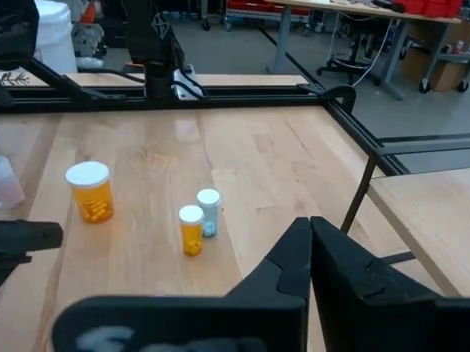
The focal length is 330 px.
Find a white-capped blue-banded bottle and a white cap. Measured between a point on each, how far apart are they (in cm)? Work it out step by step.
White-capped blue-banded bottle: pixel (209, 195), depth ≈ 38.0 cm
White cap: pixel (87, 175), depth ≈ 37.1 cm
Gap across the image ≈ 14.1 cm
Depth gap = 38.0 − 37.1 = 0.9 cm
Total distance = √(gap across the image² + depth gap²) = √(14.1² + 0.9²) = 14.1 cm
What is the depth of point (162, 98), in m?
0.64
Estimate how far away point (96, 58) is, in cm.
254.1
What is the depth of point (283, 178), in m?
0.53
